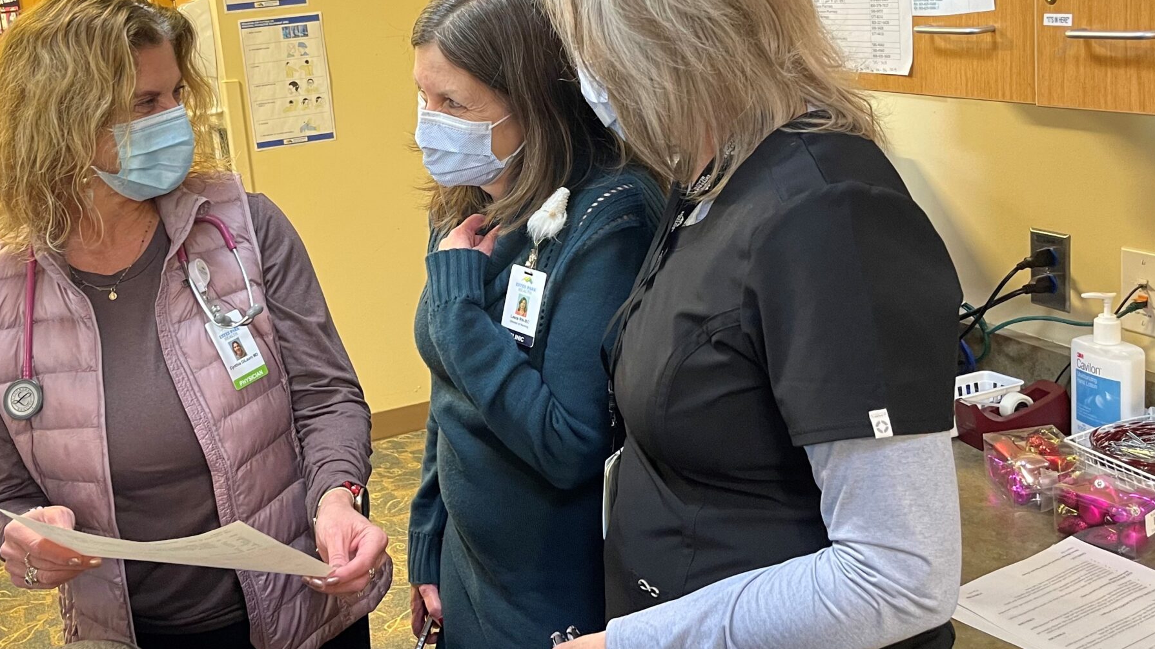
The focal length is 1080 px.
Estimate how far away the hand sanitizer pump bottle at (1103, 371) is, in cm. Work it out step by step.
Endpoints: (1107, 292), (1107, 424)
Physical size ≈ 19.1 cm
Size in the image = 424 − 292 = 132 px
Depth = focal length × physical size ÷ size in the image = 1080 × 19.1 ÷ 132 = 156.3 cm
